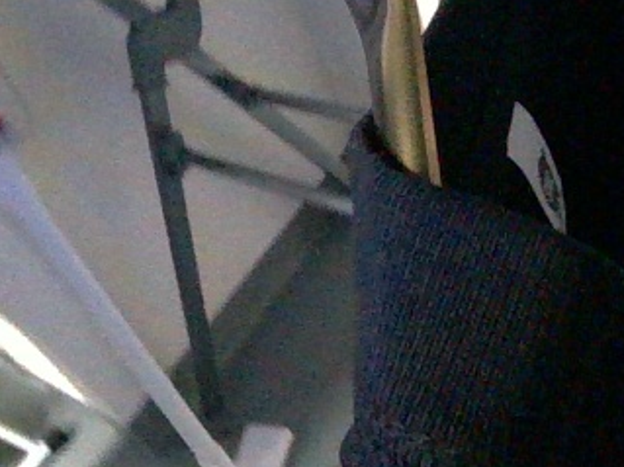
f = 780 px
How far away does point 554,378 sit from the point where this was shot? In inches, please. Answer: It's roughly 2.6 inches from the lens.
what is distance of point 382,194 to the camera
In inches, please. Answer: The depth is 2.9 inches.
How far does point 542,399 lie from the point of view of this shot? In inches, please. Answer: About 2.6 inches.
Looking at this photo, what's the depth of point 409,311? In inches, please. Answer: 2.7 inches or so.
What's the depth of point 470,444 in this frame? In inches, please. Answer: About 2.6 inches.
